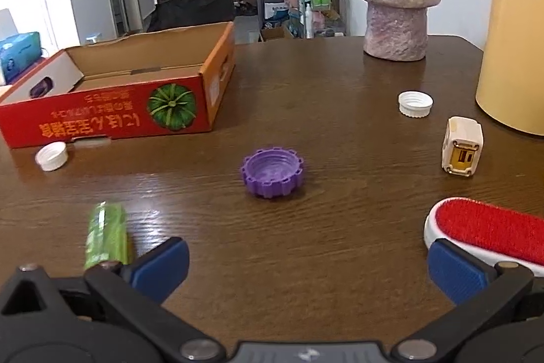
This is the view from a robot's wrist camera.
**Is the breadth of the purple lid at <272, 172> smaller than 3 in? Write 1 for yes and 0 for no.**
1

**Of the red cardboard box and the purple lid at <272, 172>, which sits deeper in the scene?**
the red cardboard box

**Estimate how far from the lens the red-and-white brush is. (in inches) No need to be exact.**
9 in

